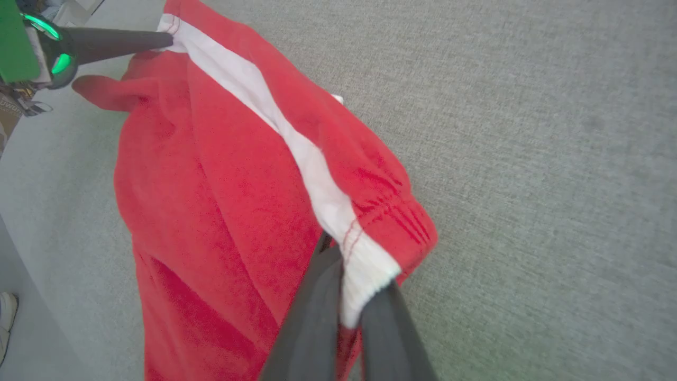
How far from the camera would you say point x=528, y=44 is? ~12.6cm
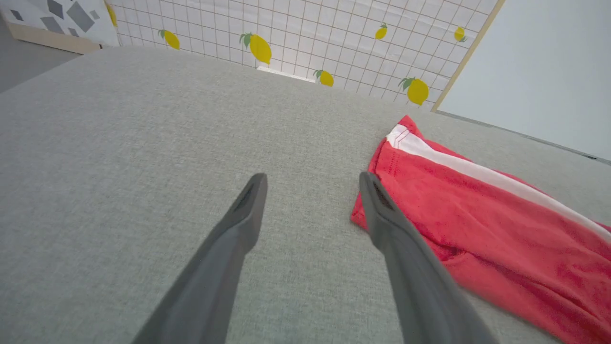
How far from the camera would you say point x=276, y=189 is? ~19.9cm
